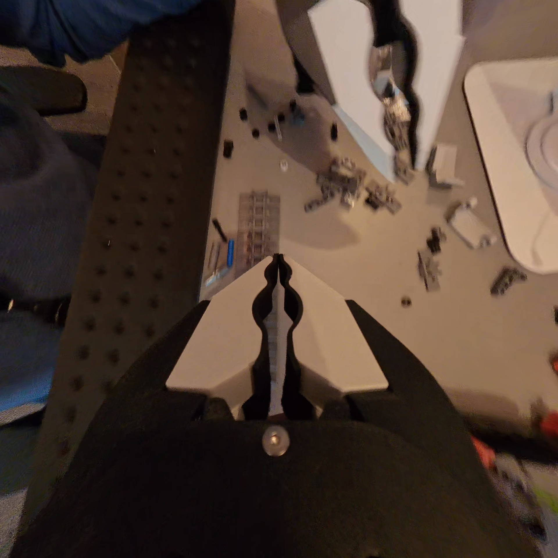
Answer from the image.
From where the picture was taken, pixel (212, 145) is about 218 millimetres away.
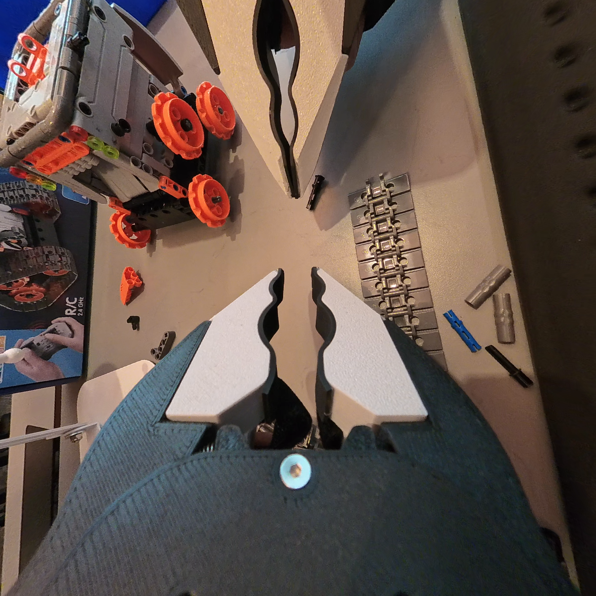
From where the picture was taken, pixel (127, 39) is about 162 millimetres away.
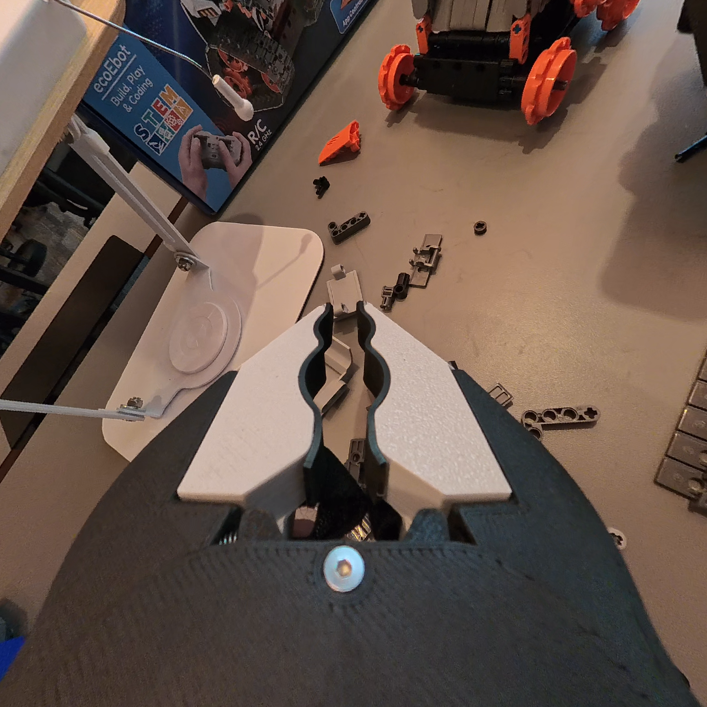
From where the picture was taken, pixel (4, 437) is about 365 millimetres away.
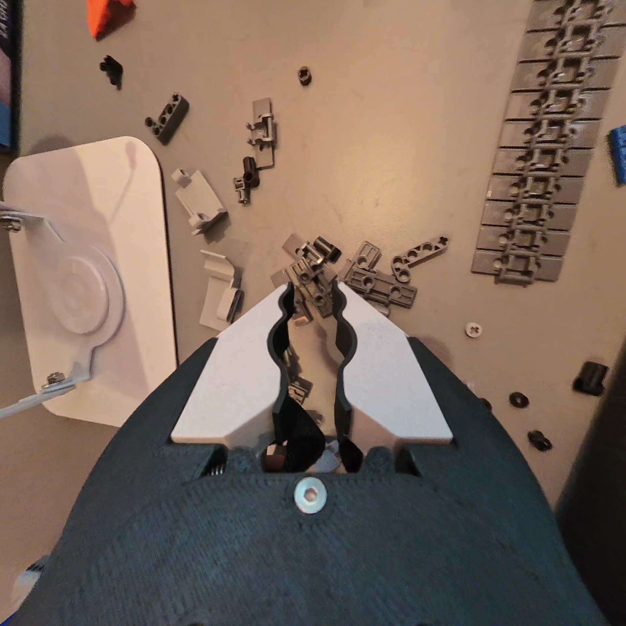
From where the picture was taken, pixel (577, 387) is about 131 millimetres away.
